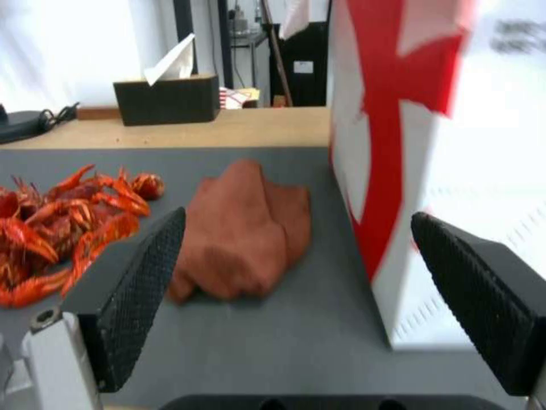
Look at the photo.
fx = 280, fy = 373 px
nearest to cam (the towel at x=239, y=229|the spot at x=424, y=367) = spot at x=424, y=367
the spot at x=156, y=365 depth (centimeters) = 21.1
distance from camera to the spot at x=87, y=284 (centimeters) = 8.0
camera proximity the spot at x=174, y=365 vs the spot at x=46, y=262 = spot at x=174, y=365
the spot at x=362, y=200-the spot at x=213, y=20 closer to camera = spot at x=362, y=200
